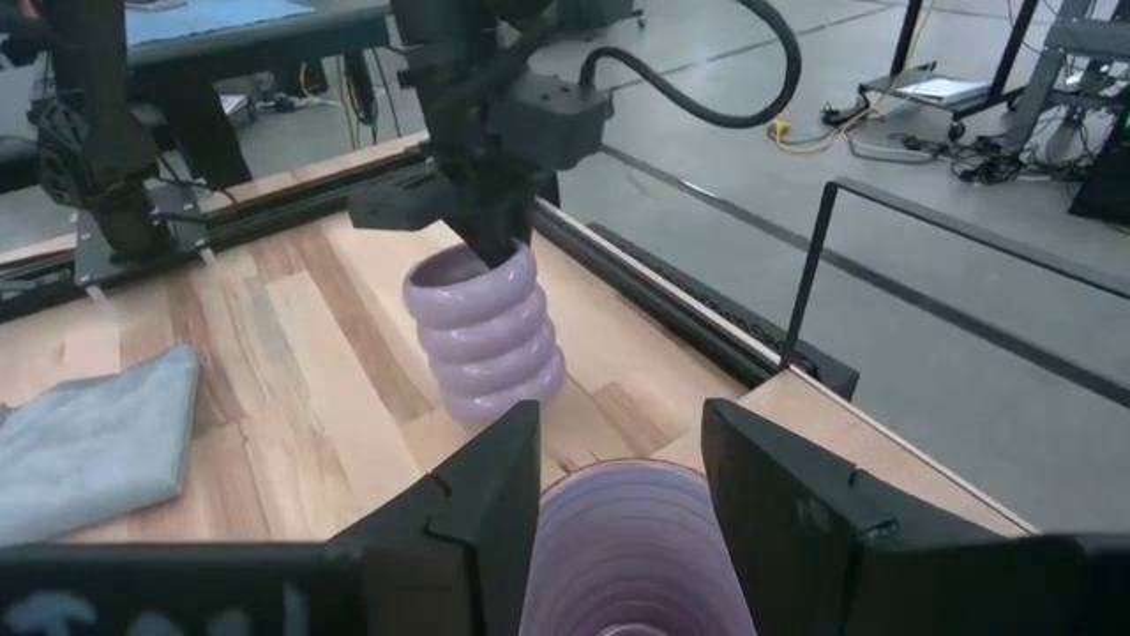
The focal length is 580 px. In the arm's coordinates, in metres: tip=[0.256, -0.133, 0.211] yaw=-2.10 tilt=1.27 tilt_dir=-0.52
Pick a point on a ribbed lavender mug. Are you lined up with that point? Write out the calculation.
Ribbed lavender mug: pixel (477, 306)
Where the gripper would land if lowered straight down: below the image
Error right in the image ~ -0.065 m
Error up in the image ~ 0.186 m
Image right, in the arm's axes = (cos(yaw), sin(yaw)) = (cos(-2.10), sin(-2.10)) = (-0.505, -0.863)
Image up, in the arm's axes = (-sin(yaw), cos(yaw)) = (0.863, -0.505)
Move = error right * image right + error up * image up = -0.065 * (-0.505, -0.863) + 0.186 * (0.863, -0.505) = (0.193, -0.038) m
New position = tip + move = (0.256, -0.133) + (0.193, -0.038) = (0.449, -0.171) m
Distance to move = sqrt(0.193**2 + (-0.038)**2) = 0.197 m
Lined up (within 0.02 m)? 0.197 >= 0.02, so no
